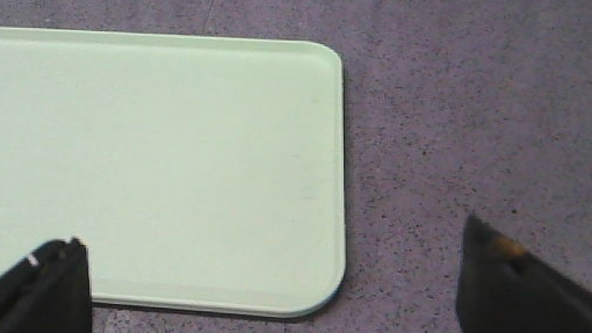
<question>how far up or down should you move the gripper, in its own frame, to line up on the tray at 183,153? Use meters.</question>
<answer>Down by 0.091 m.</answer>
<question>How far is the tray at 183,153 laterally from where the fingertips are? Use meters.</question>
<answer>Left by 0.057 m.</answer>
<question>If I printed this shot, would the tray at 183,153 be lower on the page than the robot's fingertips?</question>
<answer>No.</answer>
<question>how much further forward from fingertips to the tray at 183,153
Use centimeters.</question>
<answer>26.8 cm.</answer>
